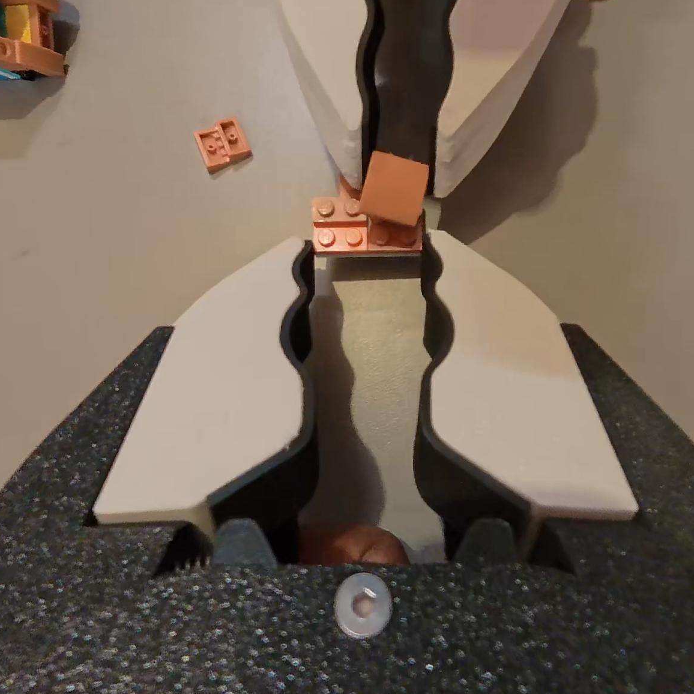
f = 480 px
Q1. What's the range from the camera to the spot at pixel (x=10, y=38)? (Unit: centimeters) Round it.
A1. 17 centimeters.

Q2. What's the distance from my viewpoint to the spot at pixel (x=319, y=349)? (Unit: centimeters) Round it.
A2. 15 centimeters.

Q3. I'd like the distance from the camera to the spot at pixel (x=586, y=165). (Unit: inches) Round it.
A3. 6 inches.

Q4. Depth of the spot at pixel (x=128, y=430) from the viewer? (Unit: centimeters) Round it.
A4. 8 centimeters.

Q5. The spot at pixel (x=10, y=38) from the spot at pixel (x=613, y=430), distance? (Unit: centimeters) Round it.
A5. 24 centimeters.

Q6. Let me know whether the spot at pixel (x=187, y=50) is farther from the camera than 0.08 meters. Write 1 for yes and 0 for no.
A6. 1

